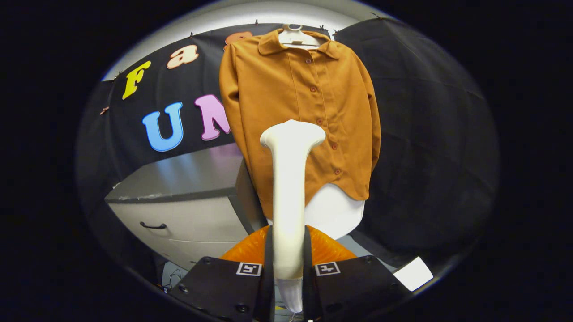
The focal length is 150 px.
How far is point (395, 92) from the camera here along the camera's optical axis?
1.722 ft

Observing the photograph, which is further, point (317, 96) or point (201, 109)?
point (201, 109)

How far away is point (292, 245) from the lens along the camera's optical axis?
0.106m

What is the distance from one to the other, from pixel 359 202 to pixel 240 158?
17.05 inches

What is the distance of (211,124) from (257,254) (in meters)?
0.877

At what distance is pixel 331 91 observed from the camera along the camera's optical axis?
0.327 metres

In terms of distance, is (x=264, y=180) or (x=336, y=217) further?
(x=336, y=217)

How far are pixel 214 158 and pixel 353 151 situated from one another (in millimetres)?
392

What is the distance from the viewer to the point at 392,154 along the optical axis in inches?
26.25

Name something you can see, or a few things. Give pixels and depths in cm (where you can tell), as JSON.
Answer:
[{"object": "orange shirt", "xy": [304, 111], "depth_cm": 33.5}, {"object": "grey cabinet", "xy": [179, 205], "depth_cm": 21.2}, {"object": "white hanger", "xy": [297, 38]}, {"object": "garment steamer", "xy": [290, 187], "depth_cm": 13.3}]

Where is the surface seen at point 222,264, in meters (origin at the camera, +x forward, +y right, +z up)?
(0.060, -0.040, -0.067)

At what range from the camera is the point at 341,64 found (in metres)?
0.300

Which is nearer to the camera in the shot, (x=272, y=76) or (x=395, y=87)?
(x=272, y=76)

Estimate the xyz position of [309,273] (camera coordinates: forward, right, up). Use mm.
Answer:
(64, 12, -73)

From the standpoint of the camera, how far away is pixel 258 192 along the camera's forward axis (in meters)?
0.381

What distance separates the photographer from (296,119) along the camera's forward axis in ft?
1.110

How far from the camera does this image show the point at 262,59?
266 millimetres

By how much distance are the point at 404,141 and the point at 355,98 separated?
0.468 metres
